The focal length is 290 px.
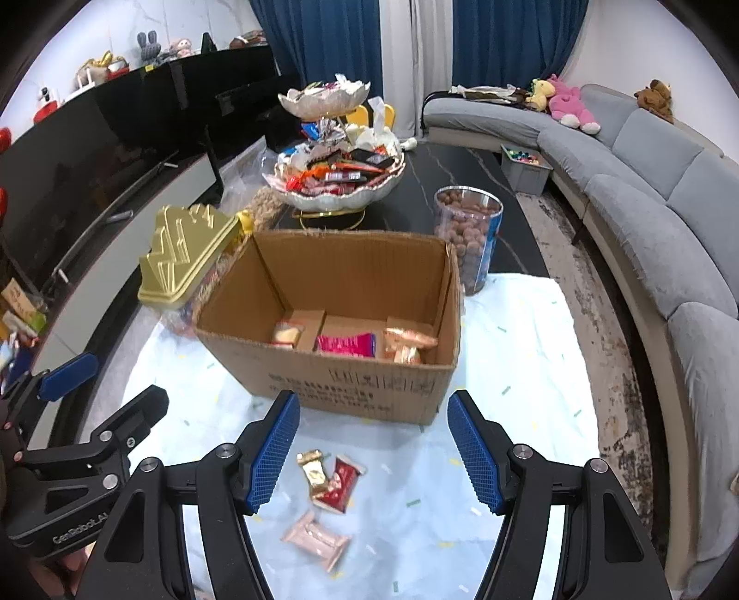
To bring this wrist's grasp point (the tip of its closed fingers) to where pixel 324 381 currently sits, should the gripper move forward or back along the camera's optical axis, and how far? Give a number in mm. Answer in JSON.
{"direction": "forward", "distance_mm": 110}

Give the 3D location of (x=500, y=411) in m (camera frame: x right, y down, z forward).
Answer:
(0.154, 0.114, 0.309)

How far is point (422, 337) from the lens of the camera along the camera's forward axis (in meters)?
0.324

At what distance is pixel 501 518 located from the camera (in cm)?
22.8

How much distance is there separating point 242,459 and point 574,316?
1.115 meters

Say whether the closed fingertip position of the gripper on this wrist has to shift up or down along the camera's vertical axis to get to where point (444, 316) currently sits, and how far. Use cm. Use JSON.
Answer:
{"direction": "up", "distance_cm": 3.7}

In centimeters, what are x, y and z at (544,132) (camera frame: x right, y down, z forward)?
(104.1, -113.3, 122.9)

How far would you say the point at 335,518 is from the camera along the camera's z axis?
24.7 centimetres

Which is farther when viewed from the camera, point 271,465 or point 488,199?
point 488,199

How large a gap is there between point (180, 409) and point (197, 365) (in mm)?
76

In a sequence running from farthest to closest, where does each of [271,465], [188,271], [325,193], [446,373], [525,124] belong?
1. [525,124]
2. [325,193]
3. [188,271]
4. [446,373]
5. [271,465]

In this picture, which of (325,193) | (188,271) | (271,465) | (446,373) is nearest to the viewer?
(271,465)

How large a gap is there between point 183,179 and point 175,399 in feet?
4.623

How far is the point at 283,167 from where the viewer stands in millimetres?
521

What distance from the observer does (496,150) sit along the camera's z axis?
1.489 meters

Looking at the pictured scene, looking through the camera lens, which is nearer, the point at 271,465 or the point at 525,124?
the point at 271,465

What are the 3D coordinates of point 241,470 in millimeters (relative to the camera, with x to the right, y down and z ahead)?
(-40, 46, 69)

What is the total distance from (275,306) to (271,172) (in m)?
0.397

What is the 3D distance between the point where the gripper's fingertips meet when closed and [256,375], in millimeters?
186

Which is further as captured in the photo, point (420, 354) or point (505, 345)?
point (505, 345)

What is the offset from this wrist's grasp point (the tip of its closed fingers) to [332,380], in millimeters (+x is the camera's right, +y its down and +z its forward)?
(-36, 16, 104)

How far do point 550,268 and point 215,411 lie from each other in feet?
4.030

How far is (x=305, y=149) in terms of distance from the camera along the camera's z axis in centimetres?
68.9

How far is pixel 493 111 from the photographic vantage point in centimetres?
134.1

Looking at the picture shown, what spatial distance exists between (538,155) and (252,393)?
1.911 m

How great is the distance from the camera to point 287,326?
15.14 inches

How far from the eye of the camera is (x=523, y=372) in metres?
0.336
